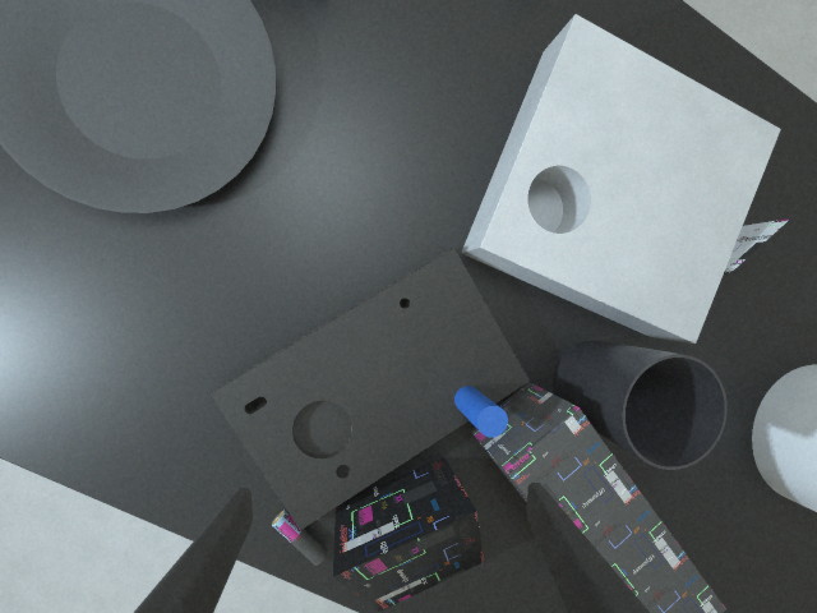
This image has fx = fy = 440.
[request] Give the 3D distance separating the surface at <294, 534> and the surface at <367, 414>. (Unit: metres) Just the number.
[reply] 0.113
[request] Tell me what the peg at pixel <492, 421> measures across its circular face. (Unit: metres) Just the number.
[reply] 0.022
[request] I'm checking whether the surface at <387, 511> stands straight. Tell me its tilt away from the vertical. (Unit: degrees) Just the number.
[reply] 0
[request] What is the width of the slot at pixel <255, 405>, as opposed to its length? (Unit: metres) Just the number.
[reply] 0.008
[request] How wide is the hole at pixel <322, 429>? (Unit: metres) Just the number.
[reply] 0.046
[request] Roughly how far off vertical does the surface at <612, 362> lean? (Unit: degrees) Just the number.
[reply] 2
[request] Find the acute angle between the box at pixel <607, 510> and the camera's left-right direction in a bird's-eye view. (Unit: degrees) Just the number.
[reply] 52
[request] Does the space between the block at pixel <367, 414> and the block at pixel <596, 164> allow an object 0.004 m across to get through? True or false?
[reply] True.
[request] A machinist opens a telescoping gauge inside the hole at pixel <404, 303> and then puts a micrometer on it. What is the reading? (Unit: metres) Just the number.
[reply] 0.009
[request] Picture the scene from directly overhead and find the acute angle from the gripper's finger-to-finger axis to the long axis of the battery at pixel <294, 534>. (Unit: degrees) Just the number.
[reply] 47
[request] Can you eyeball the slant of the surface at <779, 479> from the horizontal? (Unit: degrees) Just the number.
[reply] 89
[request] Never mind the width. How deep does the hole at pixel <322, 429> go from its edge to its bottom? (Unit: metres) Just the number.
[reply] 0.008
